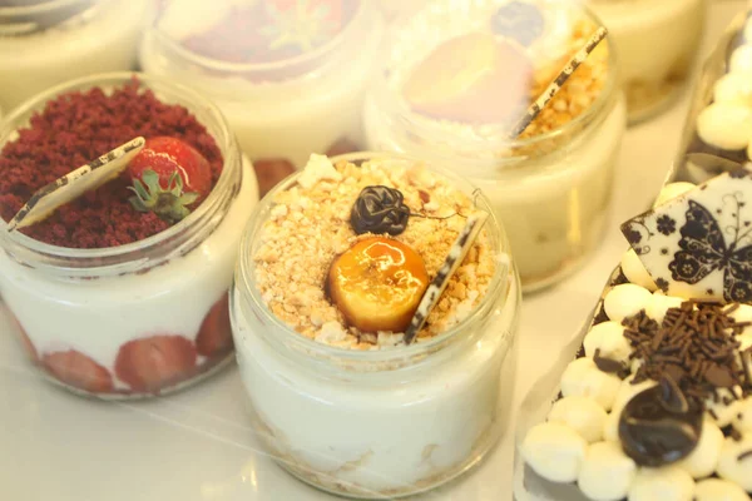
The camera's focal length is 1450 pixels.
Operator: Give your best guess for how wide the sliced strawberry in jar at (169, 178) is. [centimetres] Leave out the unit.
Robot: 2.4
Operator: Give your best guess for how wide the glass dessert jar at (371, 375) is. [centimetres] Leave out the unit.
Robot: 7.7
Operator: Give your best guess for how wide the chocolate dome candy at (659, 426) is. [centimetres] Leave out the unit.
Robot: 1.9
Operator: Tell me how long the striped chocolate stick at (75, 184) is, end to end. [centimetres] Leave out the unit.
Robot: 4.5
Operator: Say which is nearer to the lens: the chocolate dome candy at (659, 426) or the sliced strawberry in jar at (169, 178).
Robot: chocolate dome candy
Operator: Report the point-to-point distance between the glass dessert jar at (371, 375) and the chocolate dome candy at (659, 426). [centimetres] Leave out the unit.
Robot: 7.8
